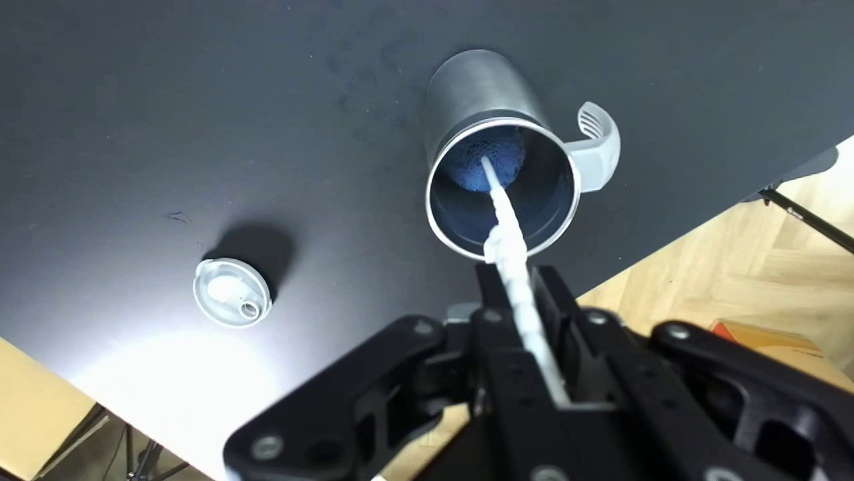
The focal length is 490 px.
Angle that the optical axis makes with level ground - 62 deg
